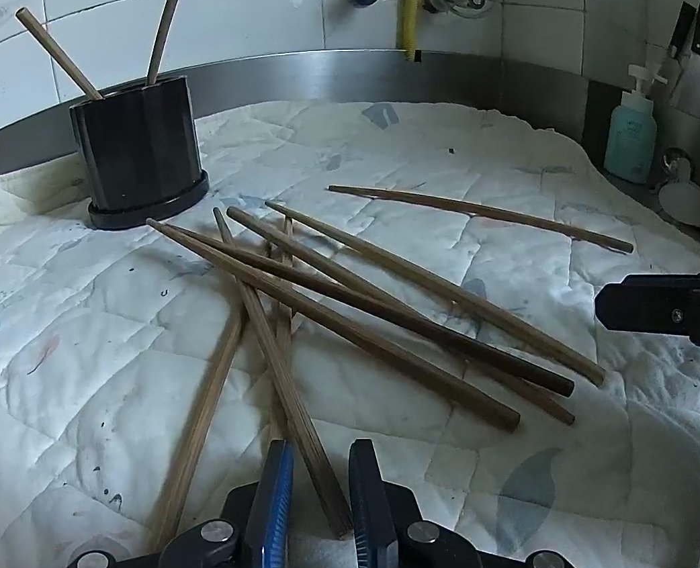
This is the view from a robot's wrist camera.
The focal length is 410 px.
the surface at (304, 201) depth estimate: 0.317 m
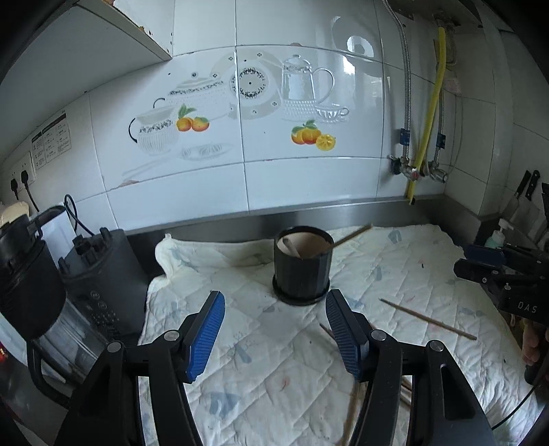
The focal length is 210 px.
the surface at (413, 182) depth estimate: 0.486 m
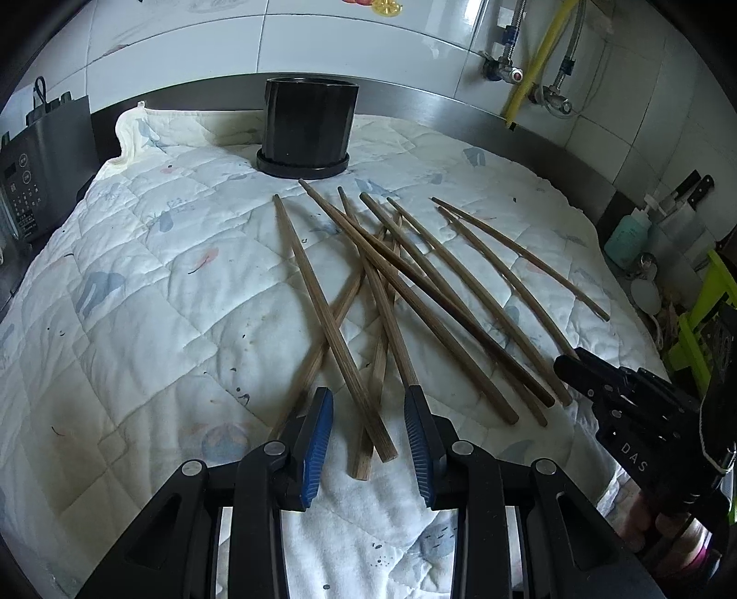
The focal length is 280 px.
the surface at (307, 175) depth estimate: 0.273 m
